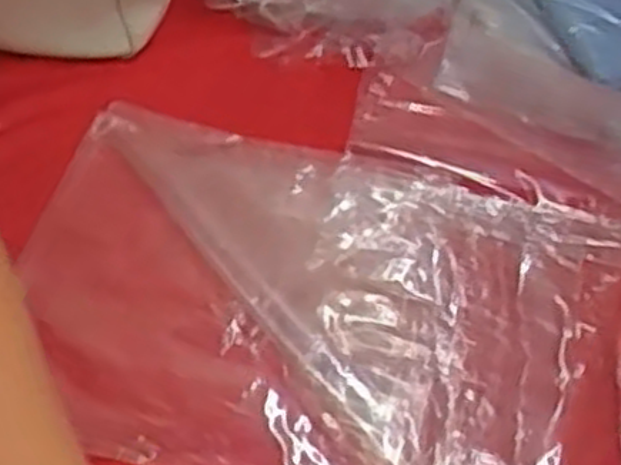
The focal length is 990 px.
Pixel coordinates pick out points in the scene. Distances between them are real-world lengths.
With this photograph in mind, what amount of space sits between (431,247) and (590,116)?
16.2 cm

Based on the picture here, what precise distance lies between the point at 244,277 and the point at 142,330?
6.6 centimetres

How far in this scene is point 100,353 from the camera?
0.533m

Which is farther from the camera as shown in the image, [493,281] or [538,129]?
[538,129]

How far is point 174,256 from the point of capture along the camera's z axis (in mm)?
575

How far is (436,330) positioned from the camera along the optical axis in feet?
1.825

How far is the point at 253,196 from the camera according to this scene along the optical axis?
0.593 metres

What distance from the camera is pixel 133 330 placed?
0.539m

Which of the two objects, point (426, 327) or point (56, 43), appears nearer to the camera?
point (426, 327)

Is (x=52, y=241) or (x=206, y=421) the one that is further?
(x=52, y=241)

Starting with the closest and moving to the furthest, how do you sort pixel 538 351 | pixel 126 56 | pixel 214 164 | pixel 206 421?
1. pixel 206 421
2. pixel 538 351
3. pixel 214 164
4. pixel 126 56

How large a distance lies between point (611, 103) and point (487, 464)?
289 millimetres

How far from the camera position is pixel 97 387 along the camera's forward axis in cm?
51.7

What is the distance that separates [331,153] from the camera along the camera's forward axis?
63.3 cm

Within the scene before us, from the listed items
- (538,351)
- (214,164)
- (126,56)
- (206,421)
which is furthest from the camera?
(126,56)

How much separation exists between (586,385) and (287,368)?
16.4cm

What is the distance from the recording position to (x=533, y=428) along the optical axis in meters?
0.521

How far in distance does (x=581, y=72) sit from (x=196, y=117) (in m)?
0.271

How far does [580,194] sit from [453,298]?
0.414ft

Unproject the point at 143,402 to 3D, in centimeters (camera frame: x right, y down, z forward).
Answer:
(-8.6, 8.8, 51.1)

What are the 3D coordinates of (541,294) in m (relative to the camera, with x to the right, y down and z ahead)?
(0.137, 0.037, 0.583)

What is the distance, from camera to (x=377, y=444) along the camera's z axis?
0.506 m

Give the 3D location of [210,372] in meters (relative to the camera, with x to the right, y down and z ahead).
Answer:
(-0.053, 0.074, 0.523)
